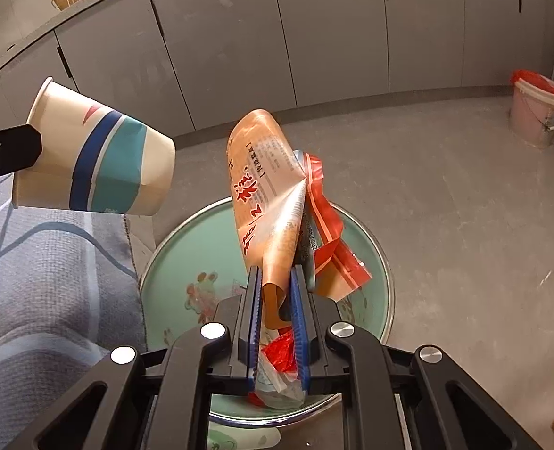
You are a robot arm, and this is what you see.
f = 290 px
Estimate the distance from the camera to the orange snack bag @ (266, 195). Reply in plain English.
Answer: Depth: 0.171 meters.
Does the point at (62, 107) appear closer to the camera than the point at (140, 143) in this picture?
Answer: yep
Estimate depth: the point at (163, 191). Reply in plain English.
Answer: Close to 0.151 meters.
how far away is the point at (443, 126) from the camera in this shot
Reply in plain English.
Answer: 0.989 meters.
Guess how far the point at (150, 335) is from the lens. Reply in plain English.
Answer: 0.224 meters, roughly.
Along the viewing direction, how far away is the point at (204, 18)? Reply in plain English.
Answer: 0.790 meters.
